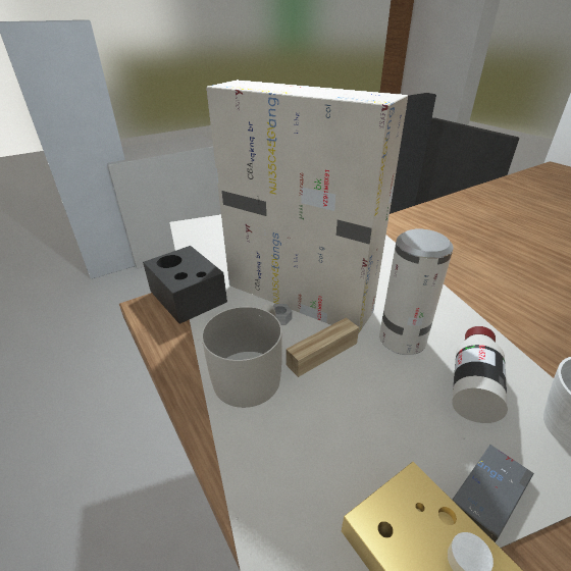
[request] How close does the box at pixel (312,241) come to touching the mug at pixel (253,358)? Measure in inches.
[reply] 2.2 inches.
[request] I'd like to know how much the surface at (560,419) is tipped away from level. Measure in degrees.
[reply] 81 deg.
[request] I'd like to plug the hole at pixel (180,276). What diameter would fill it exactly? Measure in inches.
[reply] 0.7 inches.
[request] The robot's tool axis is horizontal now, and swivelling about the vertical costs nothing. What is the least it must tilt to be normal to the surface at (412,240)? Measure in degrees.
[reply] 90 deg.
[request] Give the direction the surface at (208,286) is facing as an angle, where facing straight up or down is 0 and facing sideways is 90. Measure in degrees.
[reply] 90 deg.
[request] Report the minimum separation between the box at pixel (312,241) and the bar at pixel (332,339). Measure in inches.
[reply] 0.2 inches.
